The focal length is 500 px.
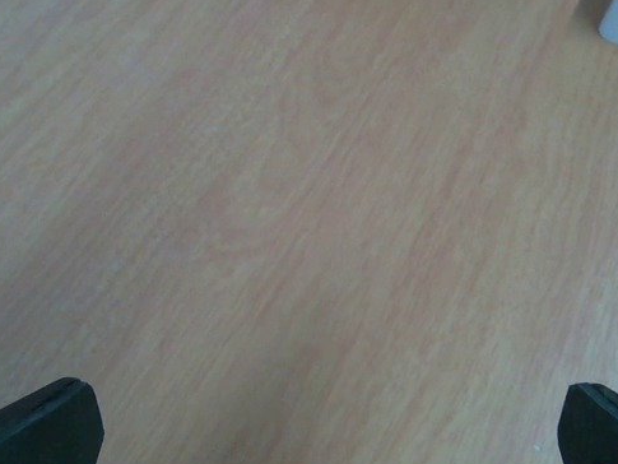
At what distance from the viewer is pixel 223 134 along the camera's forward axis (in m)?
0.281

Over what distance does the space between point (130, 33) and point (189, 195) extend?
0.132m

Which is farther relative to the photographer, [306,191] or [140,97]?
[140,97]

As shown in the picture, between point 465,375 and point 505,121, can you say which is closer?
point 465,375

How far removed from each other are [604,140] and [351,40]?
153 millimetres

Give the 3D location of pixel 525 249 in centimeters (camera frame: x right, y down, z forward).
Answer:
(10.3, 0.8, 23.4)

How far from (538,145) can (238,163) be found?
0.522 ft

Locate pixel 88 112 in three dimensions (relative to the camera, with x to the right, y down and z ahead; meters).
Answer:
(-0.130, -0.071, 0.299)

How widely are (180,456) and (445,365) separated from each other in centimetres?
12.0

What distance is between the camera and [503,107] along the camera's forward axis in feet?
0.880

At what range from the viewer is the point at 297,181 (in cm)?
26.3

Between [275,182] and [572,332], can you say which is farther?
[275,182]

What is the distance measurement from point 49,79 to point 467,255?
27.1cm

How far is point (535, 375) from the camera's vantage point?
0.688 ft

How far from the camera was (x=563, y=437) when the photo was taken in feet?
0.306

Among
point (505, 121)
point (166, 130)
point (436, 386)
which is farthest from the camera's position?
point (166, 130)

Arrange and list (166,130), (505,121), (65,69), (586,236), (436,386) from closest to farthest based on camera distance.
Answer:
(436,386) < (586,236) < (505,121) < (166,130) < (65,69)

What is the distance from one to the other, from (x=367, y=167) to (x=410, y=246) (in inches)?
1.96

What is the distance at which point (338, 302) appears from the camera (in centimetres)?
23.3

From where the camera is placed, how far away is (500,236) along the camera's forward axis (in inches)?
9.36

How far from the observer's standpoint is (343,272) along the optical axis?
0.785 feet

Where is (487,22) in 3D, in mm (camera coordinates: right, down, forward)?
(108, -126, 295)

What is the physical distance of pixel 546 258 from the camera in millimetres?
231
